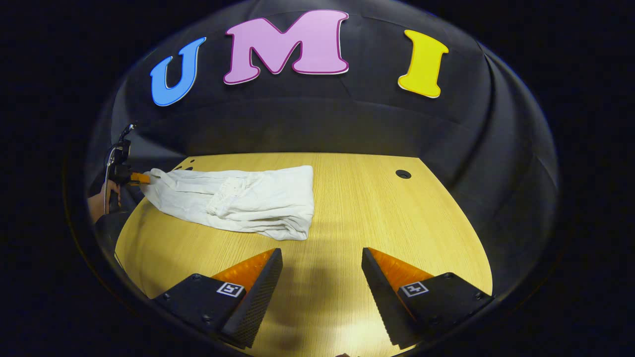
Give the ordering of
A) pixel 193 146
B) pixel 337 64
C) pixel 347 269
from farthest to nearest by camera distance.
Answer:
1. pixel 193 146
2. pixel 337 64
3. pixel 347 269

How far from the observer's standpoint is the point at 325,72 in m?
0.342

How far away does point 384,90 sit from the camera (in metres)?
0.371

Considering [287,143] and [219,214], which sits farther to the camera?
[287,143]

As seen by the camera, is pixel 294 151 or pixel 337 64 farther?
pixel 294 151

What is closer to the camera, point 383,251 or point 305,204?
point 383,251

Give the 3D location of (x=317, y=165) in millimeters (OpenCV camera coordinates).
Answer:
(-3, -63, 527)

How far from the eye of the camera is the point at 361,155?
0.586m

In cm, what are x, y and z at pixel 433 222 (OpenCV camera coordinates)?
(26.8, 10.7, 28.9)

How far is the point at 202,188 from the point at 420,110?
2.597 feet

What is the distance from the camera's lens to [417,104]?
384 mm

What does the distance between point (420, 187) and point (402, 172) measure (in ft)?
0.315

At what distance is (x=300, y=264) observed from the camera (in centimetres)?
23.9

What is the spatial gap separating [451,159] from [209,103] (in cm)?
95.3

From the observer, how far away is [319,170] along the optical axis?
1.645ft

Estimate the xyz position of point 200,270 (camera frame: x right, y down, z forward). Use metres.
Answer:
(-0.234, 0.198, 0.202)

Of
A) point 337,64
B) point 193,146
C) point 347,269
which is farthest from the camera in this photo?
point 193,146

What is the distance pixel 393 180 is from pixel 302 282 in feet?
1.286

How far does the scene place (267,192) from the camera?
376 mm

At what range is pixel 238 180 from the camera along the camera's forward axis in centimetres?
44.7

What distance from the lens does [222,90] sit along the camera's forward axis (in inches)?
14.07

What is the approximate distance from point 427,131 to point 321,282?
0.615 metres

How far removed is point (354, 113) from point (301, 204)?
34.9 centimetres
